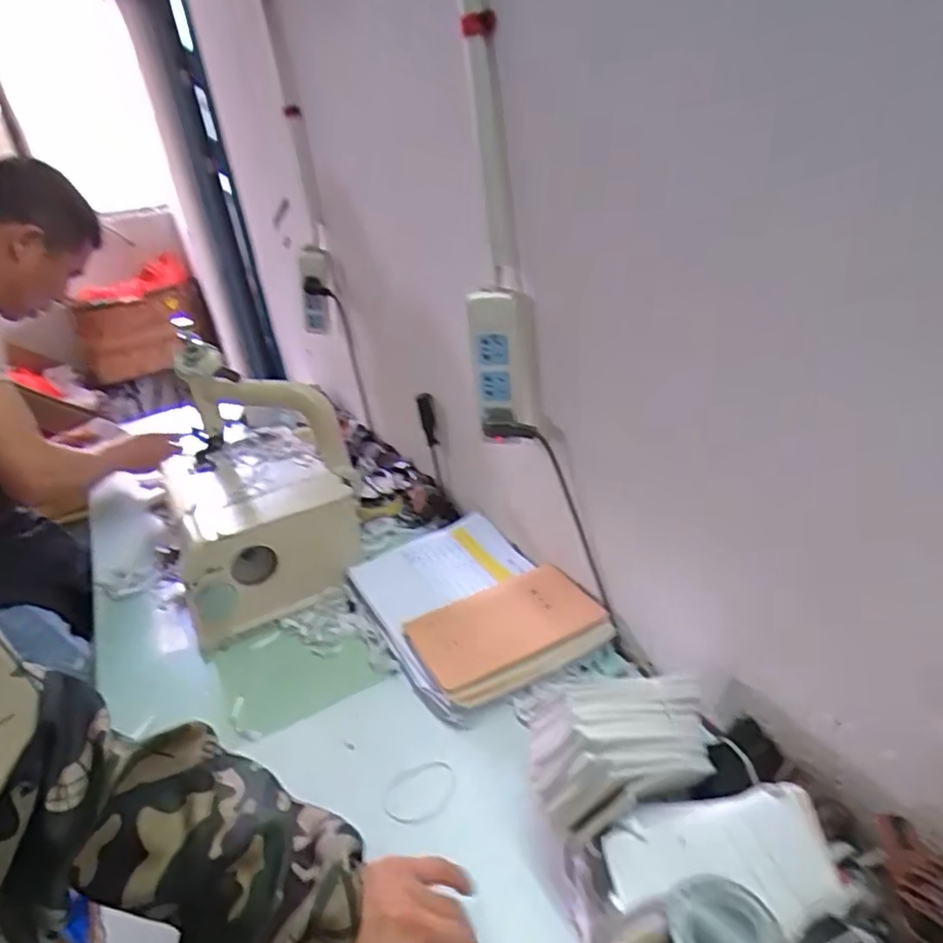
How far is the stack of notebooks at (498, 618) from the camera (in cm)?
80.5
